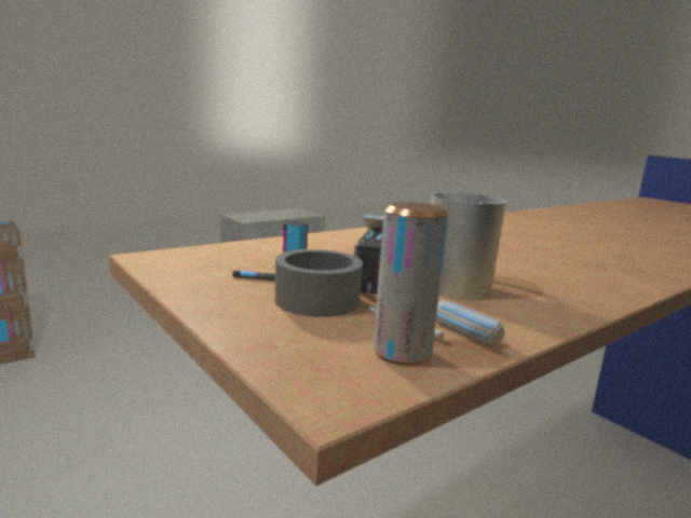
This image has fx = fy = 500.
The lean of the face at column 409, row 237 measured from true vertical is 0°.
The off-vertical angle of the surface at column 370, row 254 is 0°.
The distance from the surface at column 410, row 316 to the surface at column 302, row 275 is 14.1 cm.
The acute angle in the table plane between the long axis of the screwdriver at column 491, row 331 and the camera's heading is 39°.
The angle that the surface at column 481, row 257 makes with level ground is 89°.
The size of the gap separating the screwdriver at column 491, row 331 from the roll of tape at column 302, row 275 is 4.6 cm.
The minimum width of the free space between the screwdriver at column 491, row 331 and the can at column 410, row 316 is 4.9 cm.
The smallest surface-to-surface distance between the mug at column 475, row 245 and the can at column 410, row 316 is 14.2 cm.
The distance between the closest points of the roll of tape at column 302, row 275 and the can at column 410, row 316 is 7.3 cm.
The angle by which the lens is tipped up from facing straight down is 74°.
